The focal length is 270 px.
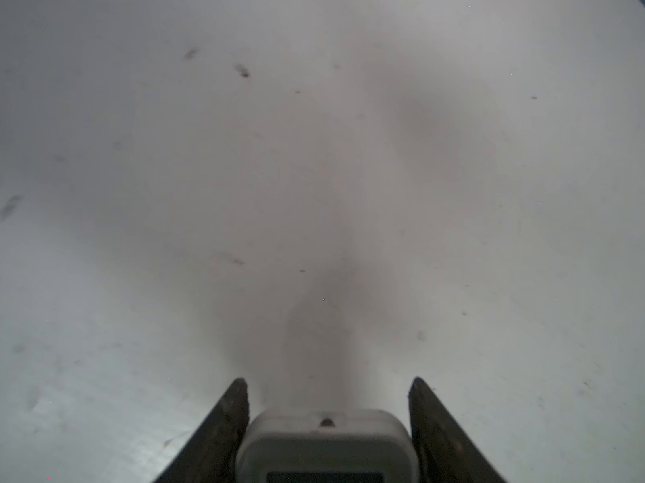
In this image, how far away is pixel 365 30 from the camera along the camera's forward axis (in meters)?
0.153

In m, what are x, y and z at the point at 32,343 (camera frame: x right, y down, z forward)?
(-0.111, 0.037, 0.107)

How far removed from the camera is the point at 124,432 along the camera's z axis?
11.3 centimetres

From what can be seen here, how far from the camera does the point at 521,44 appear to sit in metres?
0.183

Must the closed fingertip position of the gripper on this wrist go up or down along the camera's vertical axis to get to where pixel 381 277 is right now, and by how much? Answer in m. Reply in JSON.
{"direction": "up", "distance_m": 0.031}

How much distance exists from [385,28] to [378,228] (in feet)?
0.366

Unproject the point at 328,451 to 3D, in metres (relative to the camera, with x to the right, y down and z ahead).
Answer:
(0.002, 0.049, 0.069)

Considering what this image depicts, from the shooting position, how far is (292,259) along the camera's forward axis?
0.134m

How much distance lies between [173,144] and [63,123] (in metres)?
0.042

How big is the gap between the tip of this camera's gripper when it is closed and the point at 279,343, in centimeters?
4.1

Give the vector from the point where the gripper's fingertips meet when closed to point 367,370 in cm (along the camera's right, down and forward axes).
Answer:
(2.2, 1.2, 4.4)

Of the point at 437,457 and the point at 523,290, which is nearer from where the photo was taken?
the point at 437,457

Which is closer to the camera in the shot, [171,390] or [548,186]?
[171,390]

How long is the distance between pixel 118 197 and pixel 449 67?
0.632 ft

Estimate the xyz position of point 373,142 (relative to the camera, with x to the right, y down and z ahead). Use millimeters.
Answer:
(28, -51, 149)

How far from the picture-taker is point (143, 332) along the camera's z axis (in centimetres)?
11.7

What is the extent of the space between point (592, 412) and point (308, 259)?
20.3cm

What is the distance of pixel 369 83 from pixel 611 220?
19.8cm

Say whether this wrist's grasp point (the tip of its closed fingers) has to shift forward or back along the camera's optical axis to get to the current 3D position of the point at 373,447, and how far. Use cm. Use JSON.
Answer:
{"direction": "back", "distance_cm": 2.6}

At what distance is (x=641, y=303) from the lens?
19.2 cm

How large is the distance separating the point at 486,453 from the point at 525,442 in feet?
0.089

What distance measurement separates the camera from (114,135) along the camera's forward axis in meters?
0.119

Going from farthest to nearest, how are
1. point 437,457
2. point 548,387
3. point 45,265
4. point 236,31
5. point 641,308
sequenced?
point 641,308
point 548,387
point 236,31
point 45,265
point 437,457

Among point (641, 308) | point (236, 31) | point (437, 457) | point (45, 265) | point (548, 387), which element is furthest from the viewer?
point (641, 308)

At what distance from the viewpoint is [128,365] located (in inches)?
4.51

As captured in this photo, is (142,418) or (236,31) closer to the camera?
(142,418)

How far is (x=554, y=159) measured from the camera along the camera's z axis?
18.2 centimetres
